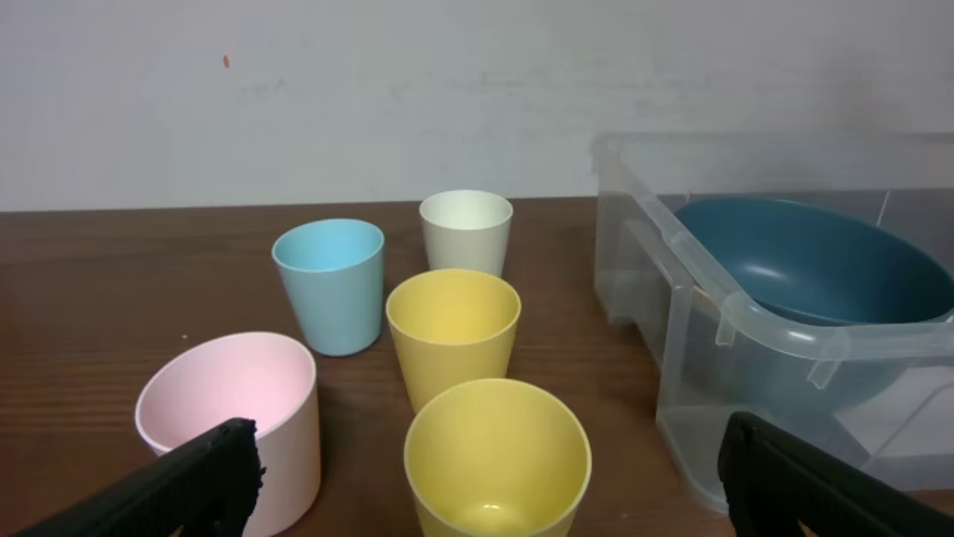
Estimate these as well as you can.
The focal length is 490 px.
If you stuck a marker halfway between the yellow cup located at (452, 308) and the pink cup located at (246, 373), which side of the marker would the pink cup located at (246, 373) be on, right or left?
A: right
B: left
Answer: B: left
If the gripper ignored the item closer to the image's bottom edge, which of the pink cup located at (246, 373) or the light blue cup located at (330, 252) would it pick?
A: the light blue cup
B: the pink cup
Answer: A: the light blue cup
Which vertical edge of the picture, left or right, is nearest to the pink cup located at (246, 373)?
A: right
B: left
Answer: B: left
What sign is the light blue cup located at (330, 252)'s horizontal offset from centre if leftward counts as positive, negative or positive?
A: negative
B: positive
Answer: B: positive
